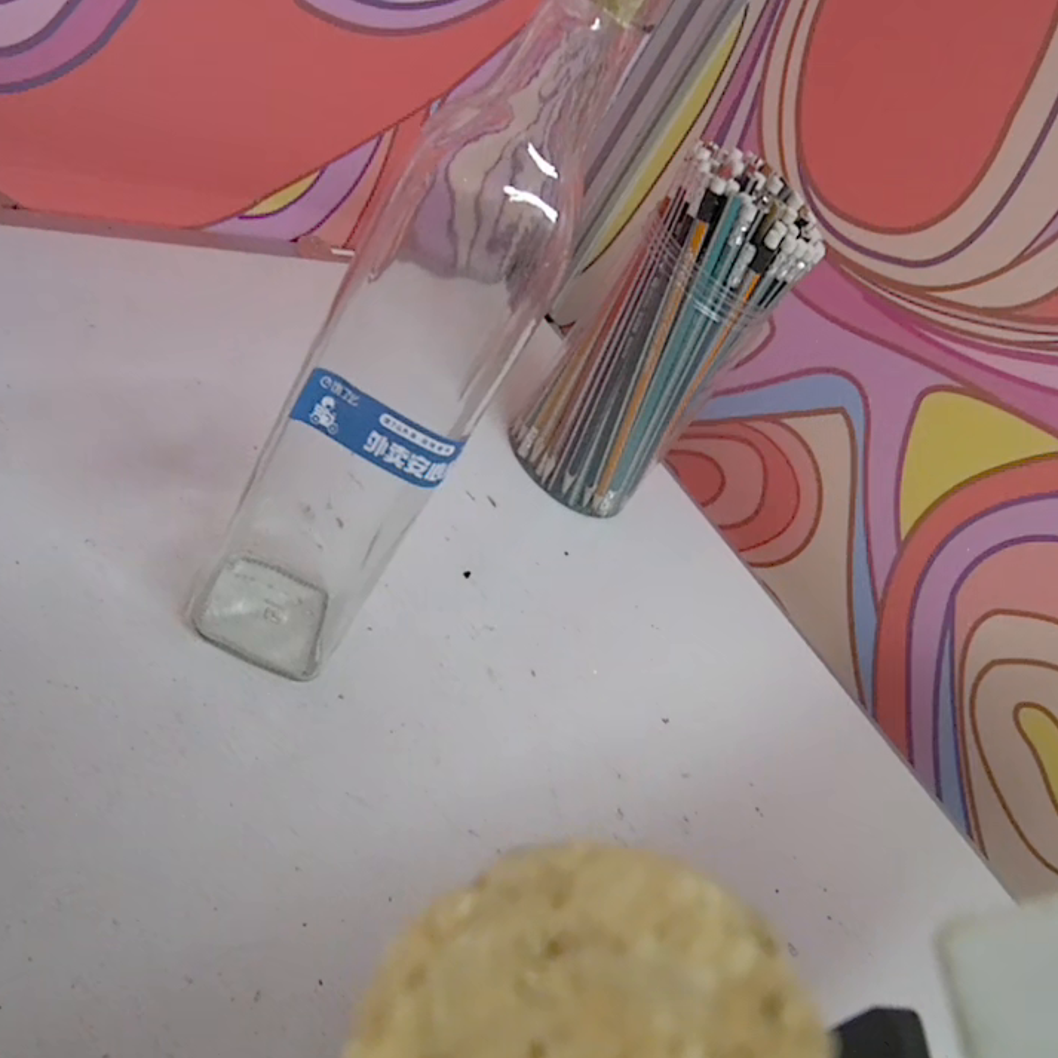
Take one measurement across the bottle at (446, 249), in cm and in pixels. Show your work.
Actual span ~ 5.3 cm
Endpoints: (380, 211), (544, 307)
Span in pixels = sqrt((544 - 380)**2 + (307 - 211)**2) = 190 px
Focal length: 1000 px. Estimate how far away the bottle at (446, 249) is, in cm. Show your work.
Distance = focal length * actual span / span in pixels = 1000 * 5.3 / 190 = 27.9 cm
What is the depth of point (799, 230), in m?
0.50
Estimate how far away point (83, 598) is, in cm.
35.8
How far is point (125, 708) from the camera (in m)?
0.34
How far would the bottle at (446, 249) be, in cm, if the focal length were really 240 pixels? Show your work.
Distance = focal length * actual span / span in pixels = 240 * 5.3 / 190 = 6.7 cm
